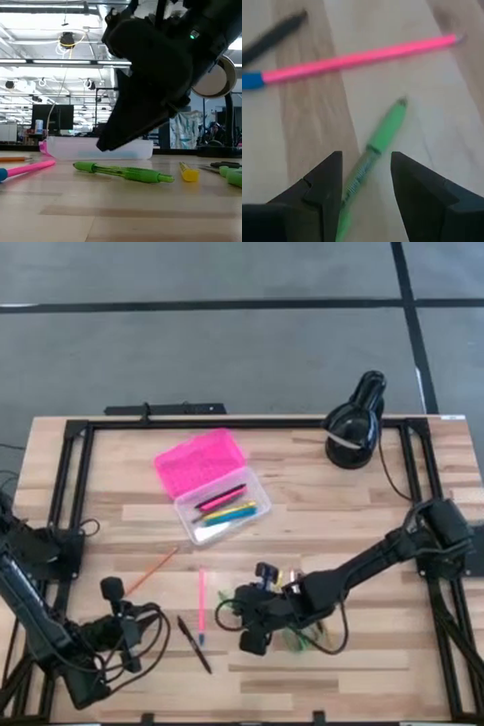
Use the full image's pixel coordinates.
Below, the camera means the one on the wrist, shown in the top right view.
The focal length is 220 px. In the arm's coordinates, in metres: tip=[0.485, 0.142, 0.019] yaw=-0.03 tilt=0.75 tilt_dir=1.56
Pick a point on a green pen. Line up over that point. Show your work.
Green pen: at (374, 151)
Going straight down, the gripper lands at: (364, 169)
Gap right in the image ≈ 0.006 m
Gap up in the image ≈ 0.010 m
Image right, in the arm's axes = (cos(yaw), sin(yaw)) = (cos(-0.03), sin(-0.03)) = (1.000, -0.030)
Image up, in the arm's axes = (-sin(yaw), cos(yaw)) = (0.030, 1.000)
Move = gap right × image right + gap up × image up = 0.006 × (1.000, -0.030) + 0.010 × (0.030, 1.000) = (0.006, 0.010) m
Target = tip + move = (0.485, 0.142) + (0.006, 0.010) = (0.491, 0.152) m
Distance to move = √(0.006² + 0.010²) = 0.012 m
Lined up before the move (within 0.02 m)? 0.012 < 0.02, so yes
